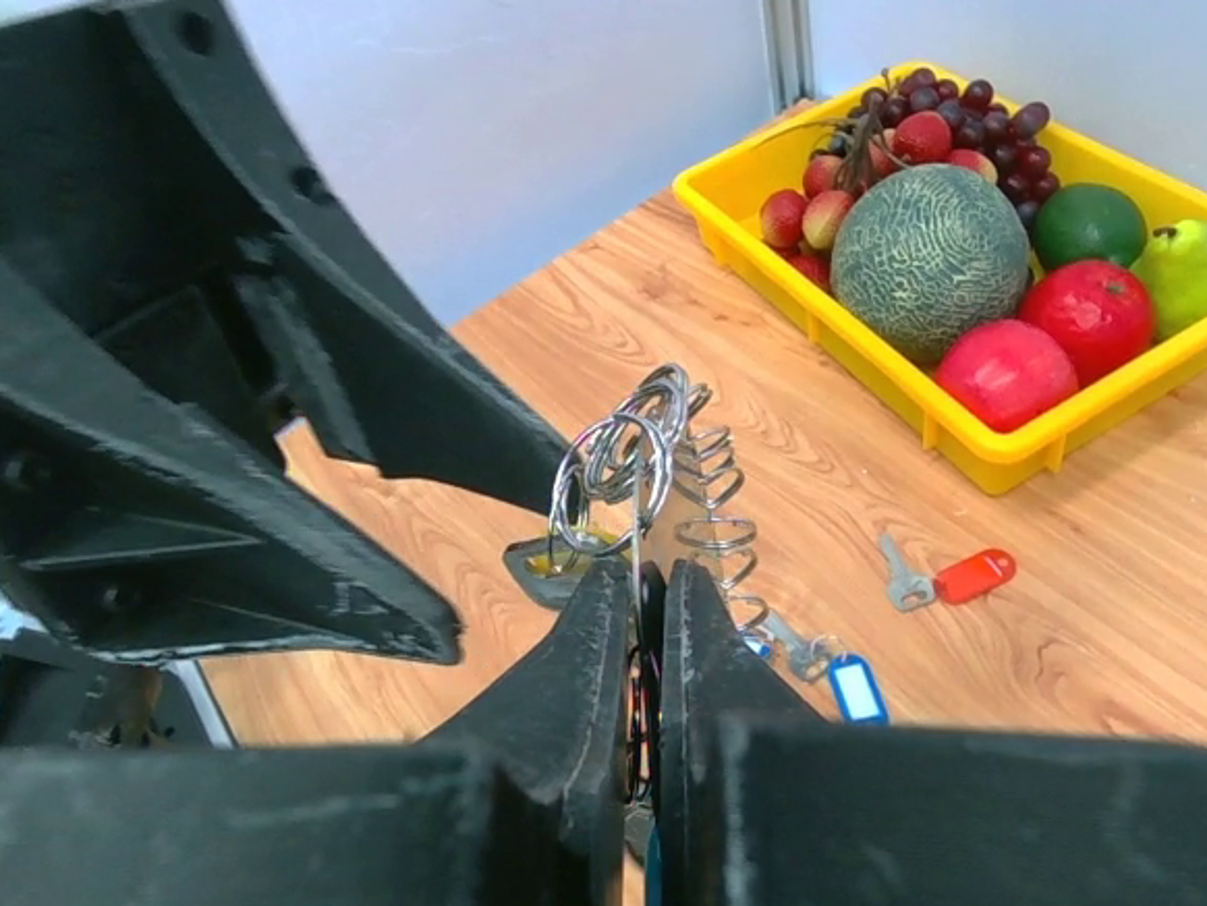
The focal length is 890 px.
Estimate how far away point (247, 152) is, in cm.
16.5
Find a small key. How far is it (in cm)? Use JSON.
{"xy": [913, 587], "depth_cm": 49.7}
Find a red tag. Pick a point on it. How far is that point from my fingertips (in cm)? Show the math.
Where the fingertips would meet: at (608, 588), depth ≈ 14.9 cm
Red tag: at (986, 569), depth ≈ 49.3 cm
Forward = object depth − fingertip depth = 49.3 − 14.9 = 34.4 cm
Right of the fingertips ≈ 19.6 cm
Down from the fingertips ≈ 3.1 cm
Total distance = √(forward² + right² + down²) = √(34.4² + 19.6² + 3.1²) = 39.7 cm
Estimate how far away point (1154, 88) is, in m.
0.614
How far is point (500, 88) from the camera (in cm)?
71.8
